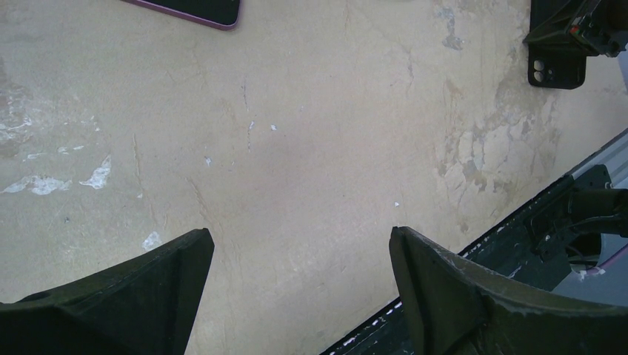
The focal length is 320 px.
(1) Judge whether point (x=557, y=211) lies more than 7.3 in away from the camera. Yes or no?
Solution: Yes.
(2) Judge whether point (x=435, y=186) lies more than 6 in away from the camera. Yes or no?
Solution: Yes.
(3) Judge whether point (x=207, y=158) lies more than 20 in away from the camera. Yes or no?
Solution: No.
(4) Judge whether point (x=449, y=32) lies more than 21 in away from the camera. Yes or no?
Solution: No.
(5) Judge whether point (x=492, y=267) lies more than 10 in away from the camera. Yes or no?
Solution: Yes.
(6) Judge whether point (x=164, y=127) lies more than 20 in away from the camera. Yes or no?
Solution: No.
